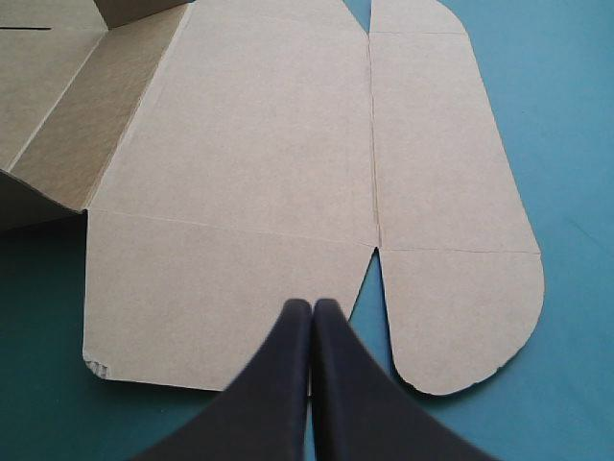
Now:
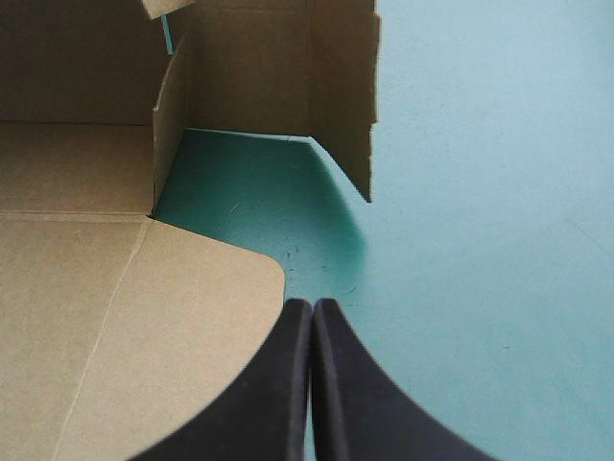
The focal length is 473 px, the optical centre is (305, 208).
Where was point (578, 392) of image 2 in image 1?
[579, 391]
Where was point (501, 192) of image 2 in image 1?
[502, 193]
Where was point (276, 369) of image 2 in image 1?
on the gripper
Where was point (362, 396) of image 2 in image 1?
on the gripper
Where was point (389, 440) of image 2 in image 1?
on the gripper
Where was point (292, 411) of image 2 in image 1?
on the gripper
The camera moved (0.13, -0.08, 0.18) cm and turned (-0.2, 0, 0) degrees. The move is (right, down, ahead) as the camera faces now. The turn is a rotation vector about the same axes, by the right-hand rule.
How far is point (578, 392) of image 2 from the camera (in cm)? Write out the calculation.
In image 1: (579, 391)
Lens distortion: small
Corrected for the turn = (579, 391) rotated by (0.2, 0, 0) degrees = (579, 389)
Shift in y = 389 - 392 = -3 px, too small to triangulate
Depth ~ 24.1 cm
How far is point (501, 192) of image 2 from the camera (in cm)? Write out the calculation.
In image 1: (502, 193)
Lens distortion: small
Corrected for the turn = (502, 193) rotated by (0.2, 0, 0) degrees = (502, 191)
Shift in x = 502 - 501 = 1 px, too small to triangulate
Depth ~ 33.5 cm
